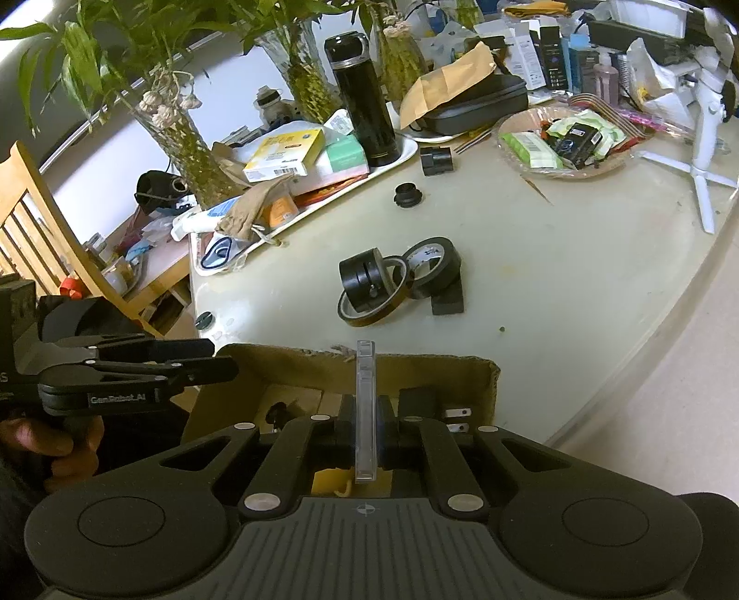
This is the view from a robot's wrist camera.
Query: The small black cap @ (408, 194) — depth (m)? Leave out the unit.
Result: 0.453
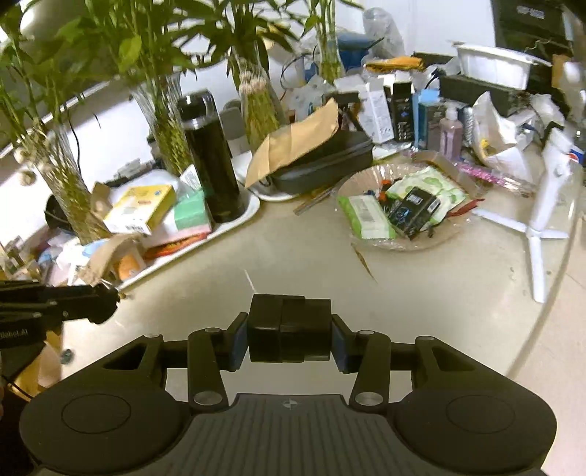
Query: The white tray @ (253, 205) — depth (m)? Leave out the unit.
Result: 0.508
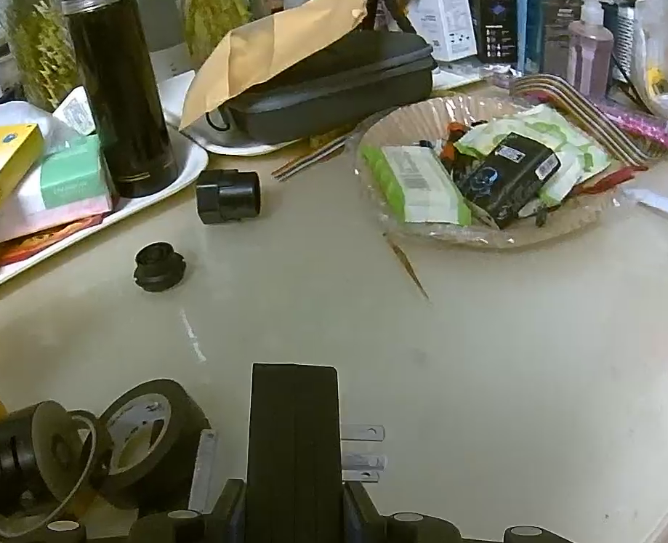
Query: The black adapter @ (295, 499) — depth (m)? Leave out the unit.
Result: 0.112
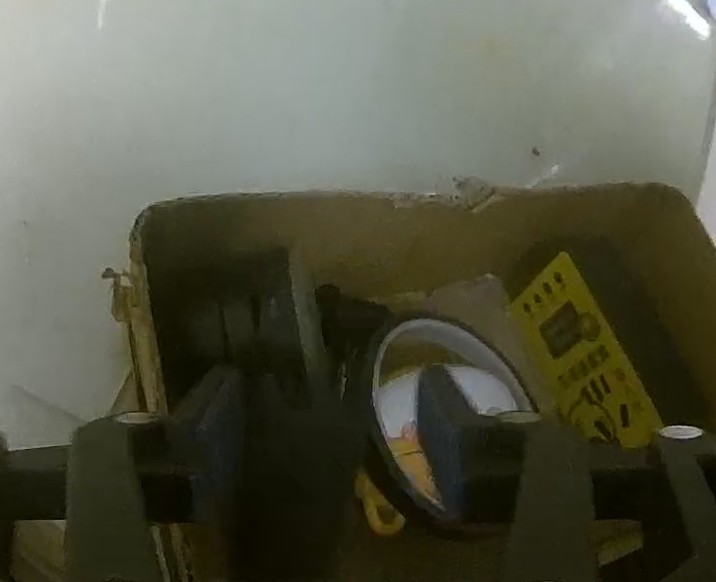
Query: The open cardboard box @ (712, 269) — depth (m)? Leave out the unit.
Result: 0.289
